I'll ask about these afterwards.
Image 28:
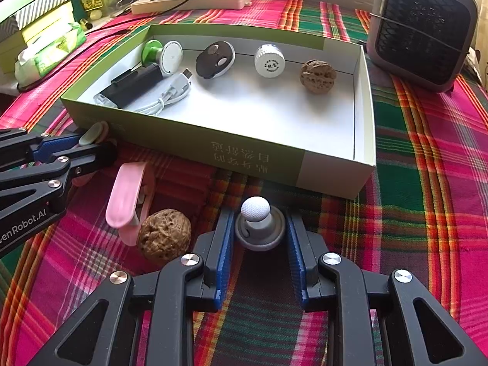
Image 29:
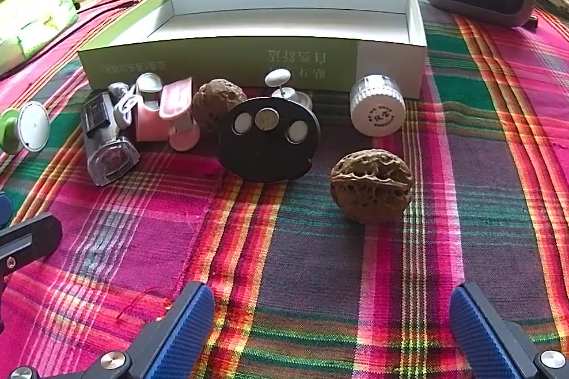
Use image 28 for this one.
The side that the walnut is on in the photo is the left.
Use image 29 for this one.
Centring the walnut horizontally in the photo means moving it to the left.
